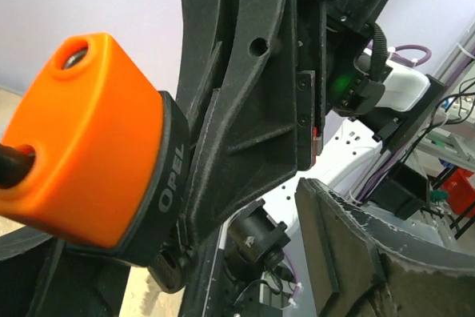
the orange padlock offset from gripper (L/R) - 1.9cm to the left
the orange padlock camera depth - 6.7cm
